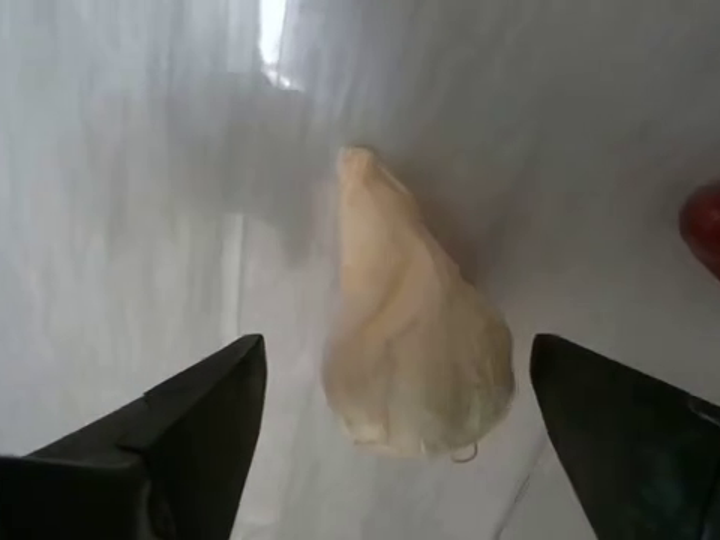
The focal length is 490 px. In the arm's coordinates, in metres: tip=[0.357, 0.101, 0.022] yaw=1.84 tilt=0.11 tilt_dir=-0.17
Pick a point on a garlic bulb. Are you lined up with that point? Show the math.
Garlic bulb: pixel (413, 338)
Where the gripper would land: (399, 359)
Gap right in the image ≈ 0.003 m
Gap up in the image ≈ 0.004 m
Image right, in the arm's axes = (cos(yaw), sin(yaw)) = (cos(1.84), sin(1.84)) = (-0.266, 0.964)
Image up, in the arm's axes = (-sin(yaw), cos(yaw)) = (-0.964, -0.266)
Move = gap right * image right + gap up * image up = 0.003 * (-0.266, 0.964) + 0.004 * (-0.964, -0.266) = (-0.005, 0.002) m
New position = tip + move = (0.357, 0.101) + (-0.005, 0.002) = (0.352, 0.103) m
Length of the move = sqrt((-0.005)^2 + 0.002^2) = 0.005 m
Lined up (within 0.02 m)? 0.005 < 0.02, so yes
